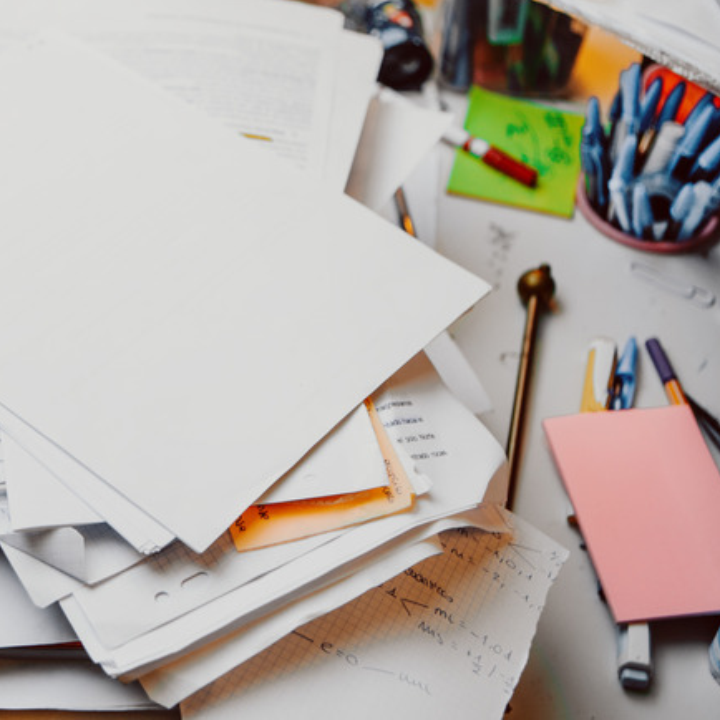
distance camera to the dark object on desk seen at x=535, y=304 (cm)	64
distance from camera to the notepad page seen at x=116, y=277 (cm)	56
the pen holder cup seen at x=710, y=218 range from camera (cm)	68
